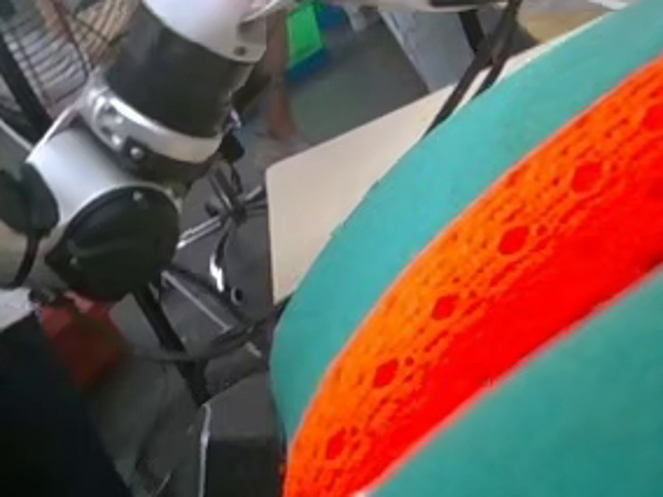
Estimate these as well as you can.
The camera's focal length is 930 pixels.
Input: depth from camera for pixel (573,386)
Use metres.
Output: The range from the camera to pixel (573,386) is 0.057 m.
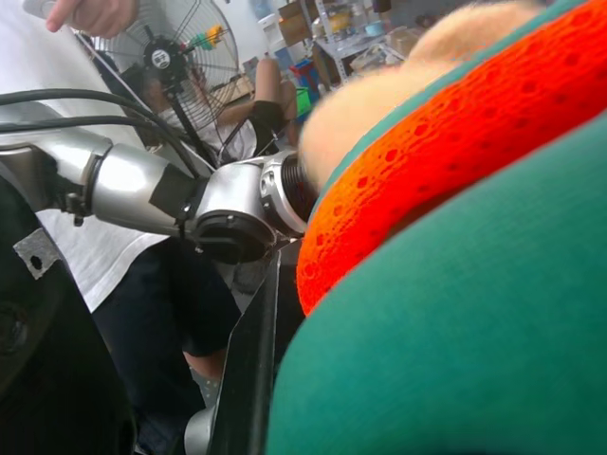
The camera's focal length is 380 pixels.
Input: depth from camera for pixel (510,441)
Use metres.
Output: The range from the camera to pixel (510,441) is 0.050 m.
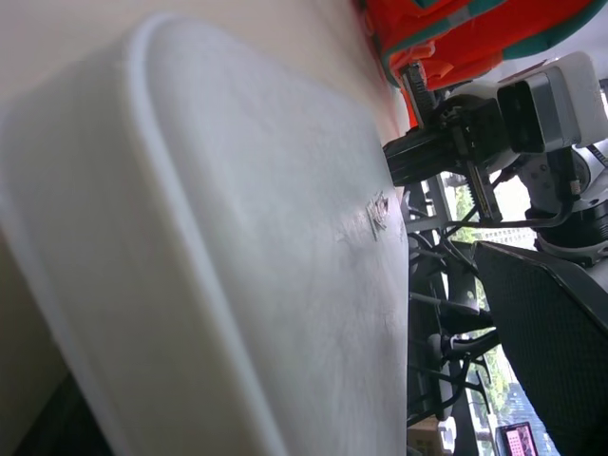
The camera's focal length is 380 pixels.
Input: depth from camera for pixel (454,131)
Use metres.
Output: The range from the camera to pixel (454,131) is 0.237 m.
